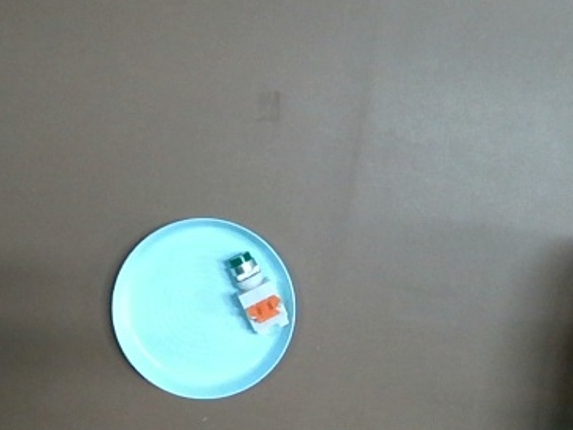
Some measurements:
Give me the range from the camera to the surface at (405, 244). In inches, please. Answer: Approx. 25.0 inches.
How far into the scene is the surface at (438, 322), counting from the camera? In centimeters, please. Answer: Approx. 64.3 centimeters.
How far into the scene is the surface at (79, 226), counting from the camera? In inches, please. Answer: Approx. 23.7 inches.
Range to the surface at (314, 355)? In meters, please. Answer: Approx. 0.633 meters.
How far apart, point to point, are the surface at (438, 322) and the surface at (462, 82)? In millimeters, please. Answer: Approx. 243 millimeters.
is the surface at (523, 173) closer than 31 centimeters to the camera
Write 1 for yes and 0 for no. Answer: 0
